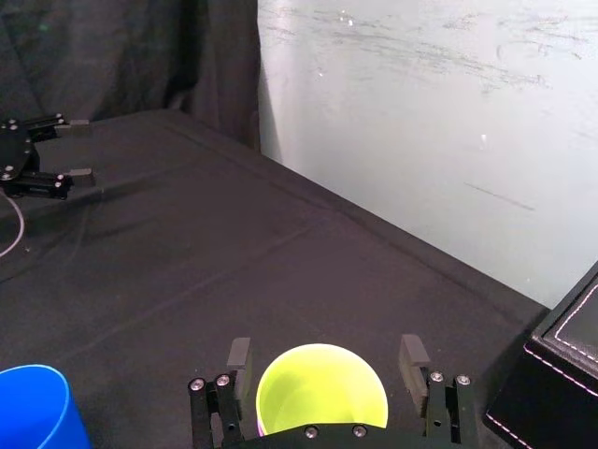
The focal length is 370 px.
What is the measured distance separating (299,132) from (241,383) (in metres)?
0.889

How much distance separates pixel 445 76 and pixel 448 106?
0.048 metres

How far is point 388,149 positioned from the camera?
0.761 m

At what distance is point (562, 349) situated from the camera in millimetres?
198

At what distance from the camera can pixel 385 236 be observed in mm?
442

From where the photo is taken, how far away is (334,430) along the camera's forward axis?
0.390ft

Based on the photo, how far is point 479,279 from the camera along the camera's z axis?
0.379 meters

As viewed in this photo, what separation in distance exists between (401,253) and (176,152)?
0.438 meters

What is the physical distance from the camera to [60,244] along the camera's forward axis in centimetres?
43.1

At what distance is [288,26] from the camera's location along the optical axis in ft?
2.831

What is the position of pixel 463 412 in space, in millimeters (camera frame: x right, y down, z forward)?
(61, 69, 139)

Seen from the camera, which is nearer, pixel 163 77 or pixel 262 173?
pixel 262 173

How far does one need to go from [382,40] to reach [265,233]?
464 millimetres

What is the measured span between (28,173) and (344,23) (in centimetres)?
63.1

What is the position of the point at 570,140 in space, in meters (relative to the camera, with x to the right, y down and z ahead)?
(0.367, -0.123, 0.500)

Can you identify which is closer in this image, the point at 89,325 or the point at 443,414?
the point at 443,414

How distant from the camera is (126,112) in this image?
80.9cm

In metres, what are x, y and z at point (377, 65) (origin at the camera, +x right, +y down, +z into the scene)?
(0.143, -0.319, 0.707)

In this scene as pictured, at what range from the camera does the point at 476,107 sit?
1.921 ft

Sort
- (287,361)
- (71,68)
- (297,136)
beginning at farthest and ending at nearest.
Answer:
(297,136) → (71,68) → (287,361)

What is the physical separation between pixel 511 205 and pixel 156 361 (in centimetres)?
56.8

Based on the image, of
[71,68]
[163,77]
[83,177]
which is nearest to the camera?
[83,177]

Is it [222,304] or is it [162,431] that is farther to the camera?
[222,304]
